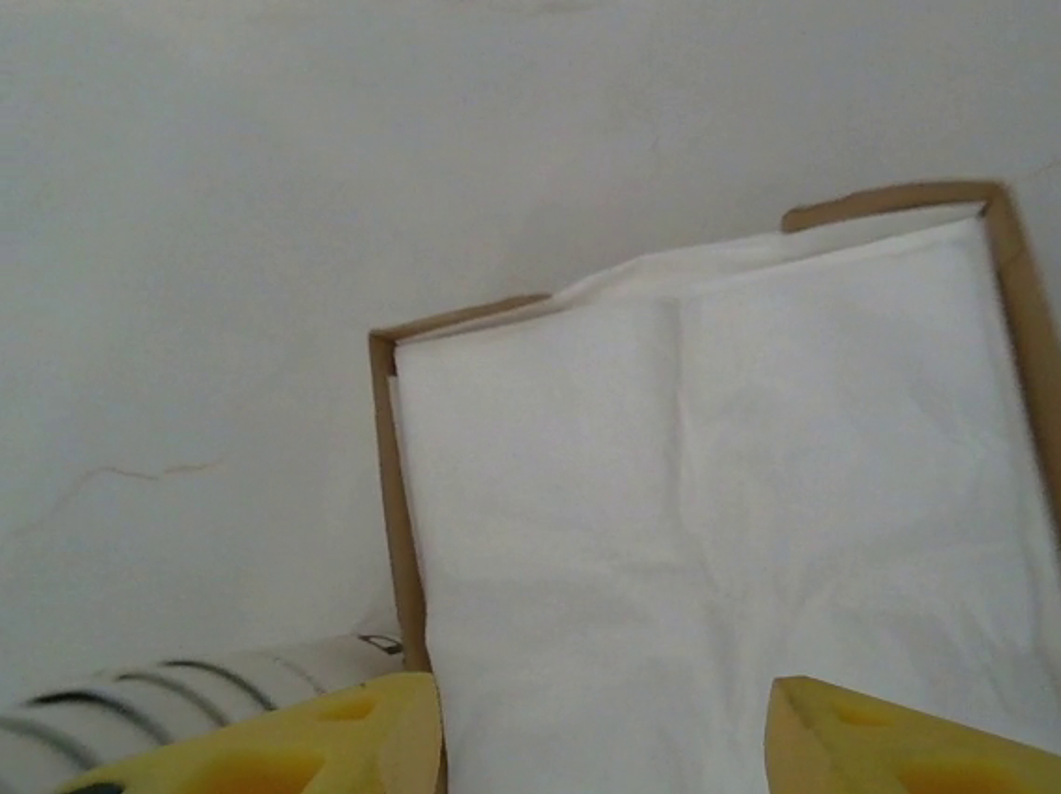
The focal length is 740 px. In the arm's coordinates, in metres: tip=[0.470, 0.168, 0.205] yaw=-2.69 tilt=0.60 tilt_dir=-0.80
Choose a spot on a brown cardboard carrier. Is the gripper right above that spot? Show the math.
Brown cardboard carrier: pixel (1054, 414)
Spot straight below the gripper: (694, 596)
Error right in the picture ≈ 0.106 m
Error up in the picture ≈ 0.055 m
Picture right, in the arm's axes = (cos(yaw), sin(yaw)) = (cos(-2.69), sin(-2.69)) = (-0.900, -0.436)
Picture up, in the arm's axes = (-sin(yaw), cos(yaw)) = (0.436, -0.900)
Move = error right · picture right + error up · picture up = 0.106 · (-0.900, -0.436) + 0.055 · (0.436, -0.900) = (-0.071, -0.096) m
Goal = tip + move = (0.470, 0.168) + (-0.071, -0.096) = (0.399, 0.072) m
Distance to move = √((-0.071)² + (-0.096)²) = 0.119 m
Lined up (within 0.02 m)? 0.119 ≥ 0.02, so no
